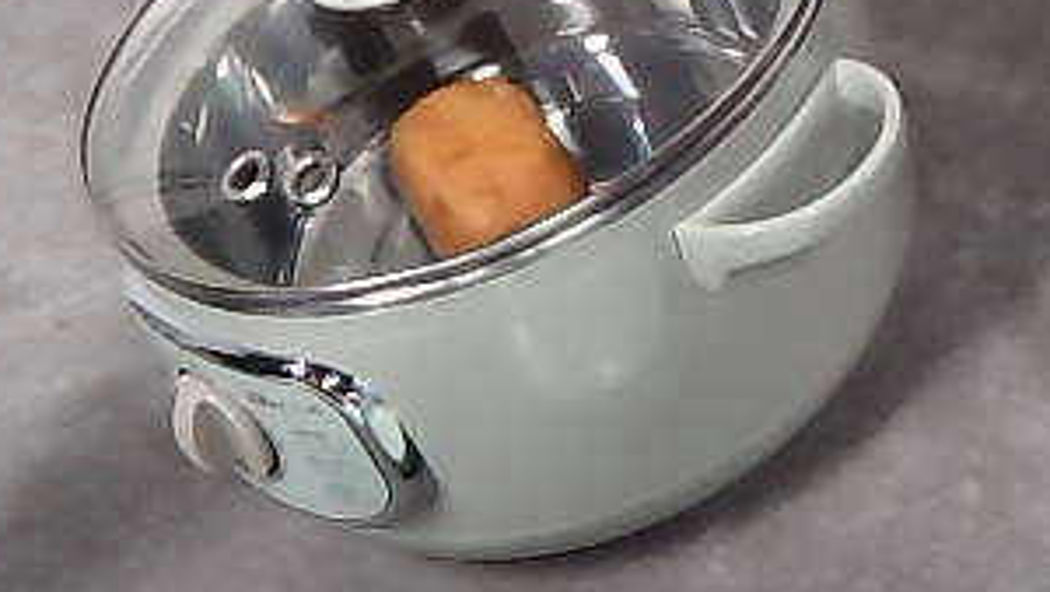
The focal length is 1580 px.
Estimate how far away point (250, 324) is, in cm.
43.0
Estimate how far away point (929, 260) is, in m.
0.54
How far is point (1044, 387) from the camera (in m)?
0.49
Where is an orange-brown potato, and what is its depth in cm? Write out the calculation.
Position in the image: (477, 162)
Edge pixels: (402, 197), (543, 127)
Size in the image = √((543 - 402)² + (197 - 127)²) = 157 px
Physical size ≈ 5.1 cm
Distance = focal length · physical size / size in the image = 1580 · 5.1 / 157 = 51.3 cm
